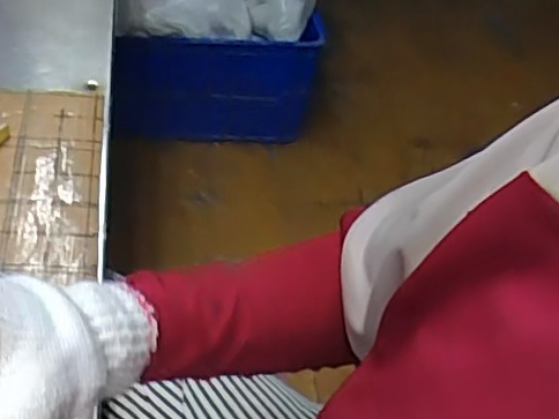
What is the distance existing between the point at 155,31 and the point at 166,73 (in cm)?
12.2

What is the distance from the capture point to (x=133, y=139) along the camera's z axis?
162.3 cm

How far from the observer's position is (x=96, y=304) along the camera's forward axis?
0.299 metres

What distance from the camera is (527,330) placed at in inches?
8.65

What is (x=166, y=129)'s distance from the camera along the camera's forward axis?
1704 millimetres

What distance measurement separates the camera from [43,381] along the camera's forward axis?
257 millimetres

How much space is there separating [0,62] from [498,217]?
1.798ft

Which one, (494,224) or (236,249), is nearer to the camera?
(494,224)

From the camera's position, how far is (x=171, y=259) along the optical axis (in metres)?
1.583

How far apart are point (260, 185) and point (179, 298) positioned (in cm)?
139.5

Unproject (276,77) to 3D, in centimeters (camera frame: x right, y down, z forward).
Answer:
(-1.2, -32.1, 166.6)

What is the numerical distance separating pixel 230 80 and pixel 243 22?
139 mm

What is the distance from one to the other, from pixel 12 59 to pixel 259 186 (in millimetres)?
1106

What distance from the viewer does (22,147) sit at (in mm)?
555

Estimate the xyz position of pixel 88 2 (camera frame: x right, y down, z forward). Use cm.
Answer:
(-21.2, -23.0, 72.3)

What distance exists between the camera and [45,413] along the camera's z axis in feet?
0.824

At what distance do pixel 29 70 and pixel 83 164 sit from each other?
156mm

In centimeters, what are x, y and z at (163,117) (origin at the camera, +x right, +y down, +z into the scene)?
(-29.5, -23.4, 168.3)

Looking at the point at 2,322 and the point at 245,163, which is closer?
the point at 2,322

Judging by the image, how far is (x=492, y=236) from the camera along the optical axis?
24.8 centimetres
